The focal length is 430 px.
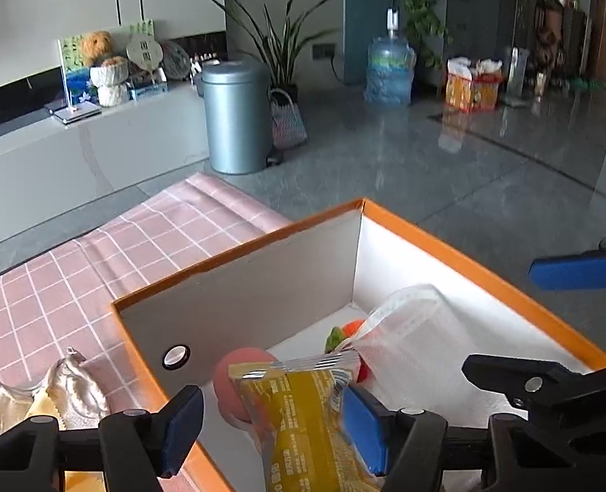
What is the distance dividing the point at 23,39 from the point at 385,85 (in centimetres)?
186.1

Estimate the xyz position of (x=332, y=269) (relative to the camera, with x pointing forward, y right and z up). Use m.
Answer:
(0.360, 0.025, -0.019)

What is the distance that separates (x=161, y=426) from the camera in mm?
96

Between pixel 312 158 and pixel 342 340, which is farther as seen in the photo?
pixel 312 158

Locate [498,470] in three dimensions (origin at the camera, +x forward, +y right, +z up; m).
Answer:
(0.066, 0.038, -0.041)

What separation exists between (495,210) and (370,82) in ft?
4.21

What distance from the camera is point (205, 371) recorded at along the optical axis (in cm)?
31.4

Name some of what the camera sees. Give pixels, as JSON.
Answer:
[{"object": "orange-rimmed box", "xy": [488, 269]}]

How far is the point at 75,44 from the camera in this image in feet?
4.31

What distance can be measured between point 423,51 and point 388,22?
346 millimetres

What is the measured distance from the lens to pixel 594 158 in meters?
2.05

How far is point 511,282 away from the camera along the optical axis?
111.2cm

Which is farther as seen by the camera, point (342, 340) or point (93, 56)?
point (93, 56)

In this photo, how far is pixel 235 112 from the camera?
1.46m

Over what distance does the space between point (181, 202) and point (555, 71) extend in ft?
15.41

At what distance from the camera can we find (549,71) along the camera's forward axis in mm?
3479

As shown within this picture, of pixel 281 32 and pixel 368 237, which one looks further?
pixel 281 32

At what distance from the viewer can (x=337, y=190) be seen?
150.3cm
